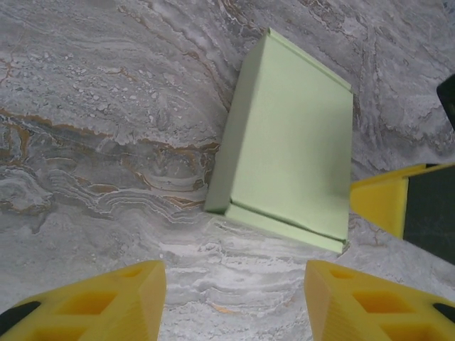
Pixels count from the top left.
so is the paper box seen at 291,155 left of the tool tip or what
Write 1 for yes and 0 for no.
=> 0
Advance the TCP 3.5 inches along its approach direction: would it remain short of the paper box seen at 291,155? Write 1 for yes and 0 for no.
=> 1
